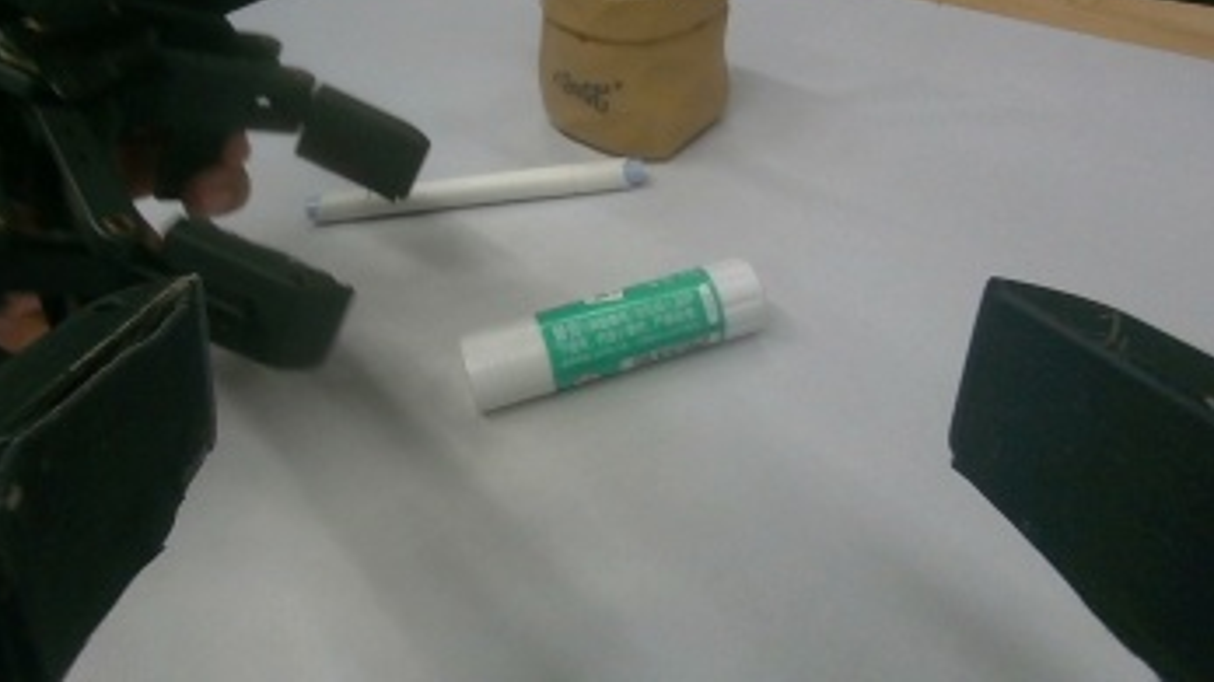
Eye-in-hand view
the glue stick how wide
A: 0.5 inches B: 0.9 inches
B: 0.9 inches
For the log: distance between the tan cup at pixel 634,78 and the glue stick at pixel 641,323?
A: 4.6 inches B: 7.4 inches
A: 4.6 inches
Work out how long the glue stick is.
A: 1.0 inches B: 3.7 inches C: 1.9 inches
B: 3.7 inches
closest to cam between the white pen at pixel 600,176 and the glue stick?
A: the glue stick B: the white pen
A: the glue stick
